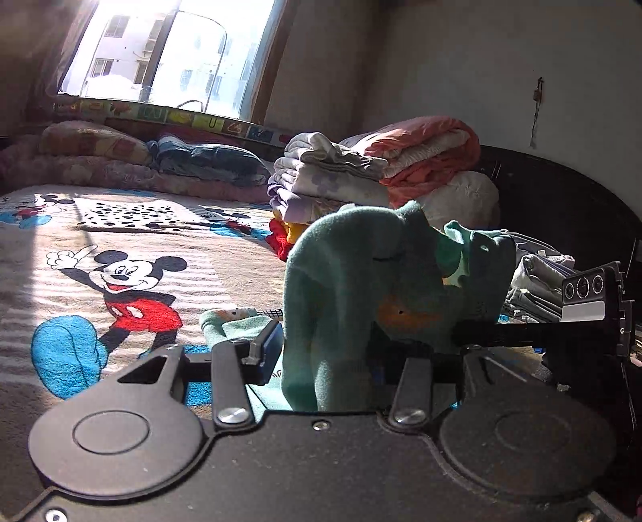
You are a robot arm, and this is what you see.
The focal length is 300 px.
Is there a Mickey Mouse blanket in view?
Yes
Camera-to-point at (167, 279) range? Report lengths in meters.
0.375 m
